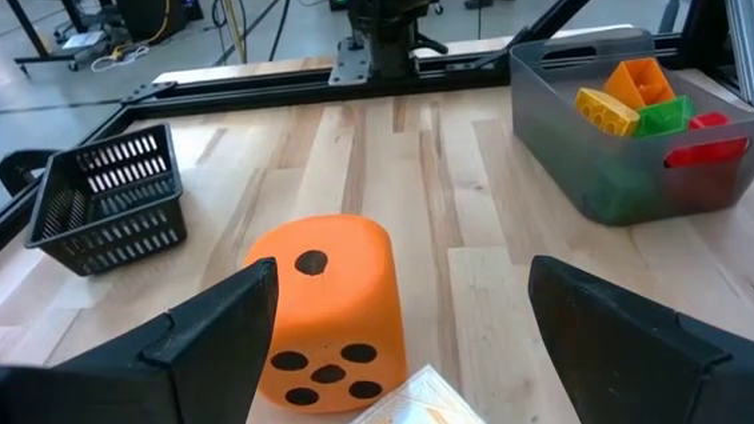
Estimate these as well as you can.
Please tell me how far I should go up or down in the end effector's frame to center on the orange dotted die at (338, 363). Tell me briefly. Offset is 9.0 cm down.
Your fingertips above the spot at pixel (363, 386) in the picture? Yes.
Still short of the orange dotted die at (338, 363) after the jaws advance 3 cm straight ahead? Yes
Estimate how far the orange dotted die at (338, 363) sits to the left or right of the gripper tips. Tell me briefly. Estimate: 2.4 cm left.
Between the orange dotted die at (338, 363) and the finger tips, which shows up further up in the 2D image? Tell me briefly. In the 2D image, the finger tips appear further up.
